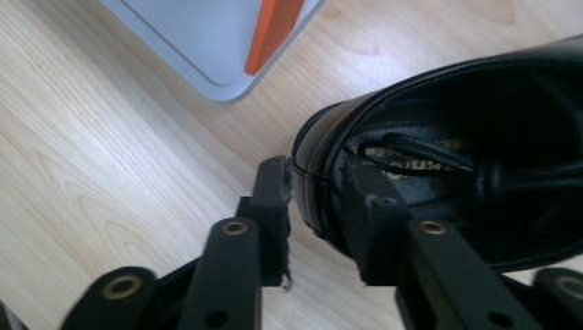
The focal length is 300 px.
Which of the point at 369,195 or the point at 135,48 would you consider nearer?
the point at 369,195

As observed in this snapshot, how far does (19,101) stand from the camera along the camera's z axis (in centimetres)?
22.8

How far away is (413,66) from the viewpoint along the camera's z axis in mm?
182

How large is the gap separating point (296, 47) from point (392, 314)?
0.188 m

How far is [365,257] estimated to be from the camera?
0.079 meters

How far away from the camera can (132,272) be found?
6.1 centimetres

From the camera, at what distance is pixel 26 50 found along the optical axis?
0.729 ft

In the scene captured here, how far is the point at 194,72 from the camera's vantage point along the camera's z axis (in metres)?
0.194

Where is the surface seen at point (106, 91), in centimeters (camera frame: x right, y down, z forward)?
(-13.4, -5.3, 21.6)

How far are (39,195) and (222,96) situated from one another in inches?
6.90

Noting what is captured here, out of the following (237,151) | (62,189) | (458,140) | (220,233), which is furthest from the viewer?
(62,189)

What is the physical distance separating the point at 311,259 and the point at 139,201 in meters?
0.133

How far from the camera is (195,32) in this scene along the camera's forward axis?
192 millimetres

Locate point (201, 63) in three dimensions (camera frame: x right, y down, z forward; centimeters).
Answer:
(-5.8, -6.5, 19.4)

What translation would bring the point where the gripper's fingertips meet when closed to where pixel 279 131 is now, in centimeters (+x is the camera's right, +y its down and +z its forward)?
(-1.6, -2.9, 8.8)

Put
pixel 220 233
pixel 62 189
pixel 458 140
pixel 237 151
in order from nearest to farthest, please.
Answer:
1. pixel 220 233
2. pixel 458 140
3. pixel 237 151
4. pixel 62 189

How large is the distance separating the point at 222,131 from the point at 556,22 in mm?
207

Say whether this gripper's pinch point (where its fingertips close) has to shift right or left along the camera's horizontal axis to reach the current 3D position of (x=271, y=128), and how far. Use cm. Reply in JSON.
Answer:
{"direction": "left", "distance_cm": 2.2}

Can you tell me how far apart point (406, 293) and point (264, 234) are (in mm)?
38

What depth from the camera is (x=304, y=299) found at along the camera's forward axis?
210 millimetres

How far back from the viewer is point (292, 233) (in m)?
0.206

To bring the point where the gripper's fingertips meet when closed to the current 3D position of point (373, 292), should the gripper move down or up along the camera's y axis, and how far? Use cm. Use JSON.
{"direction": "down", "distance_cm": 8.0}

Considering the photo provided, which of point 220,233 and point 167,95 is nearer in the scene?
point 220,233

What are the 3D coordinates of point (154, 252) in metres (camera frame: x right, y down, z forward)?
(-0.103, 0.066, 0.225)

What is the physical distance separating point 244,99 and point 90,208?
149 millimetres

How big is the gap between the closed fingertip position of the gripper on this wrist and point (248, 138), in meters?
0.102
